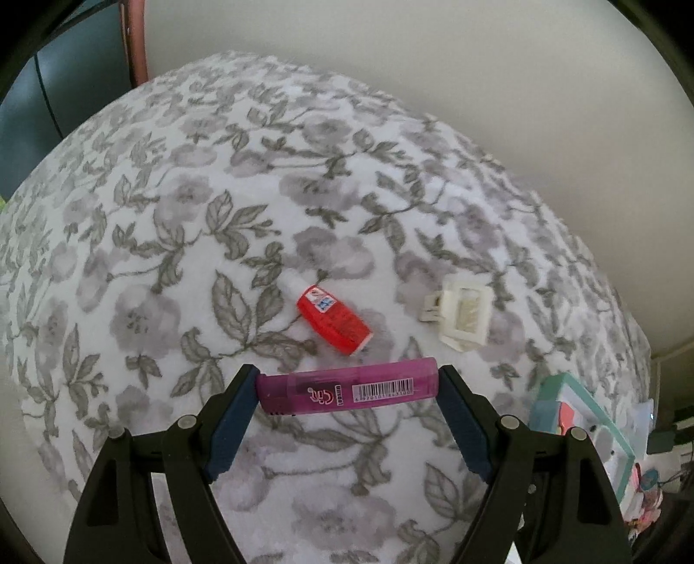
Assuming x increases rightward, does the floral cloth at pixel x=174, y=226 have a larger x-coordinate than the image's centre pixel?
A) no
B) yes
A
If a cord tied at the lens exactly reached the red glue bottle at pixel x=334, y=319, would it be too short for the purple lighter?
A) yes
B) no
B
